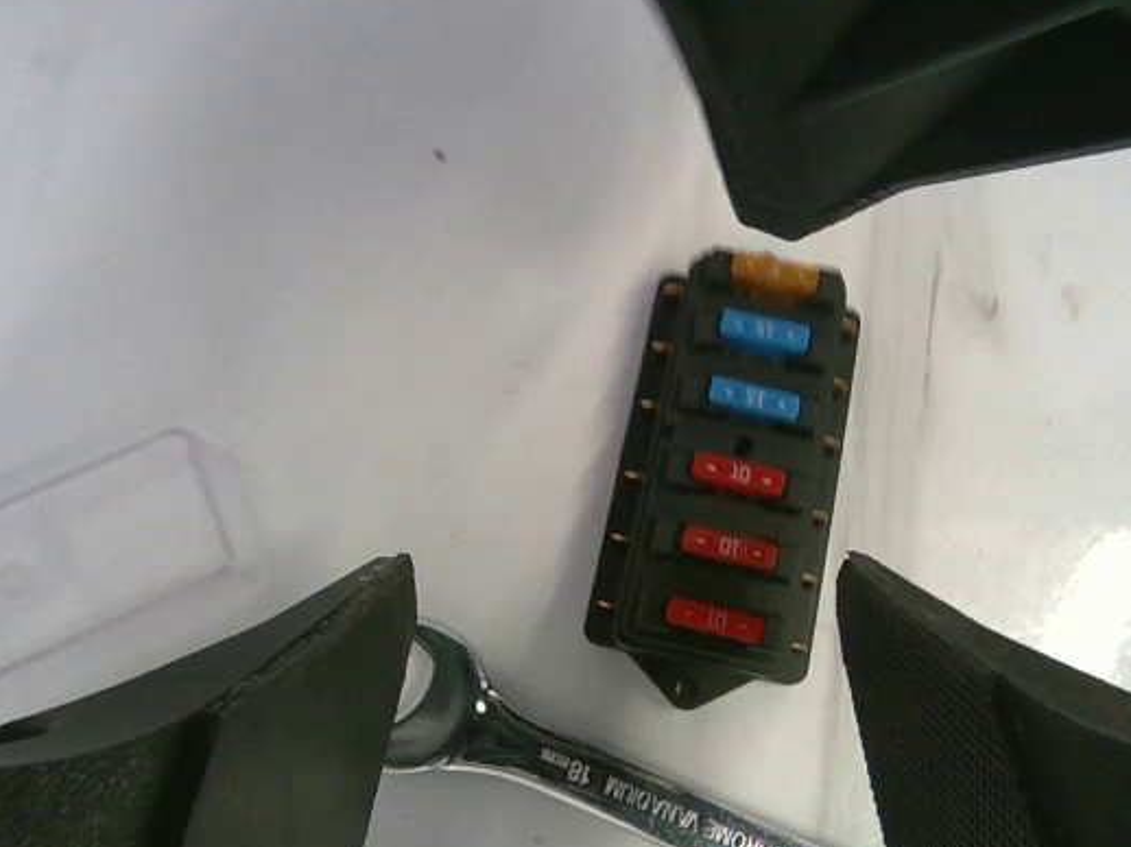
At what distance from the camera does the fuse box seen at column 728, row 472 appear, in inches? Maybe 7.1 in.
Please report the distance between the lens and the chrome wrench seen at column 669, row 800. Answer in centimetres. Around 19.2 cm.
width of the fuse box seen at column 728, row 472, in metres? Somewhere near 0.050 m.
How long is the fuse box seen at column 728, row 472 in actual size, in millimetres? I'd guess 104 mm.
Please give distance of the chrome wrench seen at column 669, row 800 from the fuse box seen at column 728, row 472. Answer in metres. Somewhere around 0.076 m.
